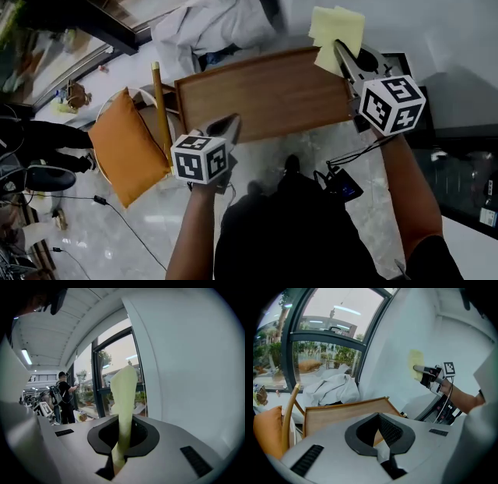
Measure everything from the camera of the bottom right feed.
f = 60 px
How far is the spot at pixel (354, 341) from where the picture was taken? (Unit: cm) 50.0 centimetres
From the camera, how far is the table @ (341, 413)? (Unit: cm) 29.8 centimetres
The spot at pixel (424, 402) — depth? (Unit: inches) 35.9 inches
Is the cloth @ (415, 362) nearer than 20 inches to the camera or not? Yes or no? yes
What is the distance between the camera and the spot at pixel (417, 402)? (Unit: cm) 102.3 centimetres
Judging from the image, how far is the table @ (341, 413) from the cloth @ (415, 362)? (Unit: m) 0.495 metres
